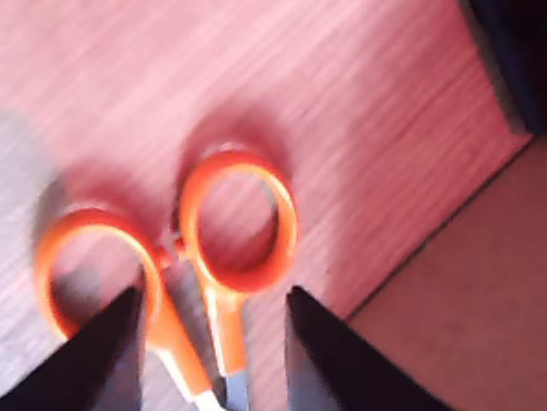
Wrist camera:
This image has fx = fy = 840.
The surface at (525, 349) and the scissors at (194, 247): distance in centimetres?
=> My estimate is 6.5 centimeters.
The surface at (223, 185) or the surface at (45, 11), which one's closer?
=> The closer one is the surface at (45, 11).
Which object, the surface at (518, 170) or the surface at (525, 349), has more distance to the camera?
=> Farther: the surface at (518, 170)
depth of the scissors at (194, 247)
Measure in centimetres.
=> I'd estimate 17.0 centimeters.
